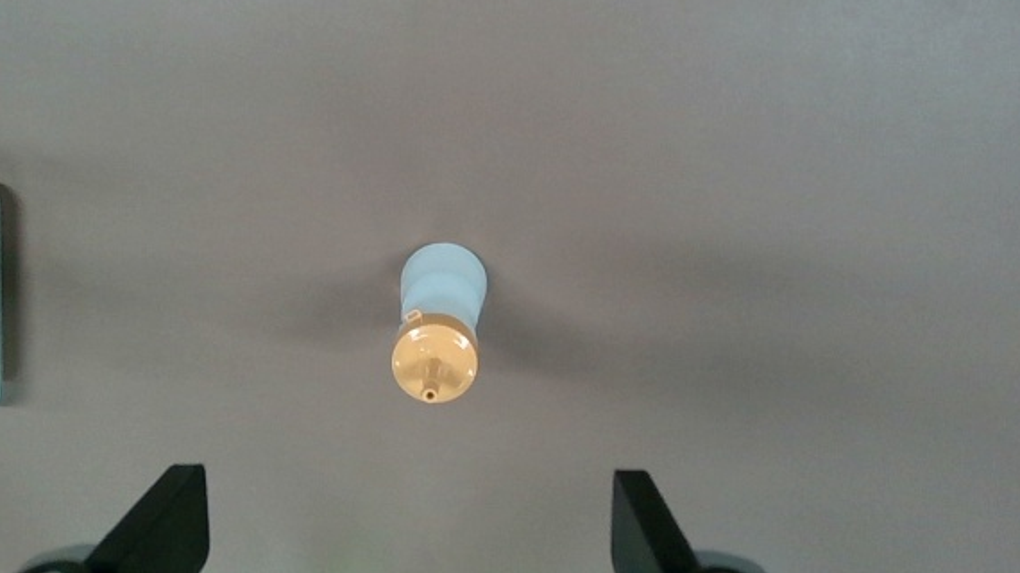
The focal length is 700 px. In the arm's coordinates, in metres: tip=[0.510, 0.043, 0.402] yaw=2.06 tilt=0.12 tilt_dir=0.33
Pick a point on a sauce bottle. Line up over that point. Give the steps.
Sauce bottle: pixel (437, 324)
Where the gripper would land: (435, 319)
Gap right in the image ≈ 0.001 m
Gap up in the image ≈ -0.002 m
Image right, in the arm's axes = (cos(yaw), sin(yaw)) = (cos(2.06), sin(2.06)) = (-0.470, 0.883)
Image up, in the arm's axes = (-sin(yaw), cos(yaw)) = (-0.883, -0.470)
Move = gap right × image right + gap up × image up = 0.001 × (-0.470, 0.883) + (-0.002) × (-0.883, -0.470) = (0.001, 0.002) m
Target = tip + move = (0.510, 0.043) + (0.001, 0.002) = (0.511, 0.045) m
Length of the move = √(0.001² + 0.002²) = 0.002 m
Lined up before moving (within 0.02 m)? 0.002 < 0.02, so yes
